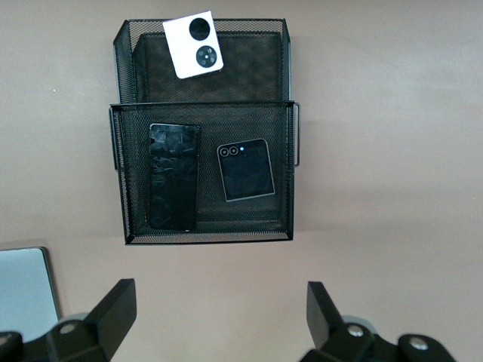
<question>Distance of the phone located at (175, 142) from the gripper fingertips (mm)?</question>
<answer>287 mm</answer>
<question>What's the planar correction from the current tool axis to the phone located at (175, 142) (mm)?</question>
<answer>left: 82 mm, up: 86 mm</answer>
